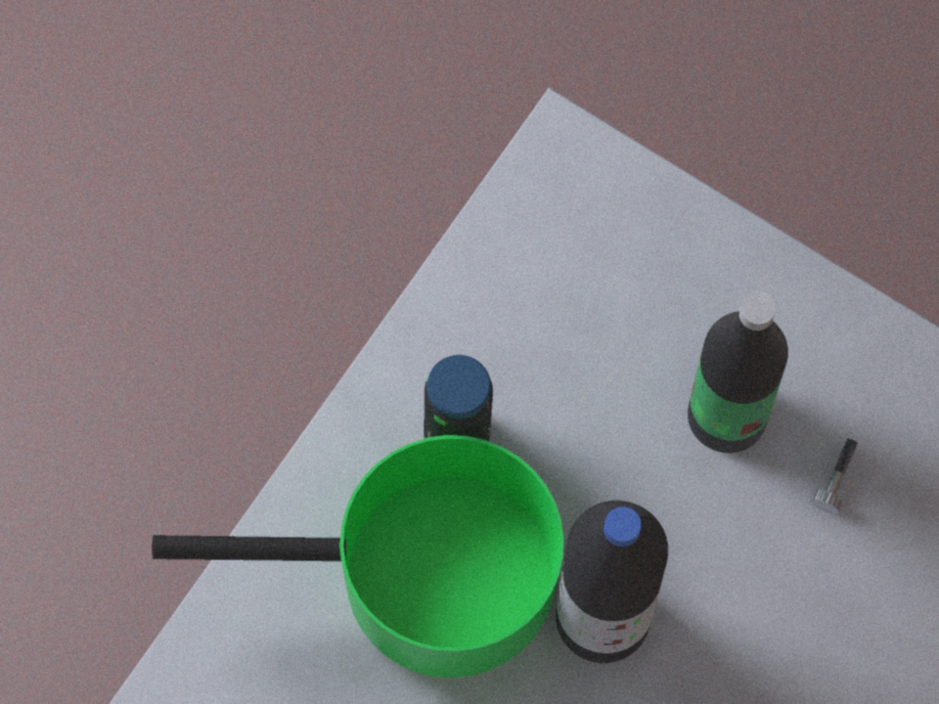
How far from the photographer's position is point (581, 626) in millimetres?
3022

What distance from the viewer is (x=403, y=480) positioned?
3145mm

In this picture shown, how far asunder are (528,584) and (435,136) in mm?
1068

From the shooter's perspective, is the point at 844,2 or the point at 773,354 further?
the point at 844,2

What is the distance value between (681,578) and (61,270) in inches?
45.43

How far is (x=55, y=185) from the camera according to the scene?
4063 millimetres

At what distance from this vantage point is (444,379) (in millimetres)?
3047

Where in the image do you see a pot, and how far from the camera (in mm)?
(431, 554), 3147 mm

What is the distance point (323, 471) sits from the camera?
3175mm

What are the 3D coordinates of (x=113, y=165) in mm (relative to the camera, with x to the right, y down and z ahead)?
(-426, -223, 4072)

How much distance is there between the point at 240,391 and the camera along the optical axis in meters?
3.98

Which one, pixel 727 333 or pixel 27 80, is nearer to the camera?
pixel 727 333

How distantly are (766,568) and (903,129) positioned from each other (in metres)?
1.09

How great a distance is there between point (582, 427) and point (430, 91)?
1.01m

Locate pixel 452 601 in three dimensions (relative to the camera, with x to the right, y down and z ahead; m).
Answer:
(-0.016, 0.230, 3.133)

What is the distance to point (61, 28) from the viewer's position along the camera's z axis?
13.546 ft

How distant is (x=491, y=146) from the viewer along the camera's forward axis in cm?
408.8

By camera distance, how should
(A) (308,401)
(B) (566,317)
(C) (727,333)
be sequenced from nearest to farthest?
1. (C) (727,333)
2. (B) (566,317)
3. (A) (308,401)
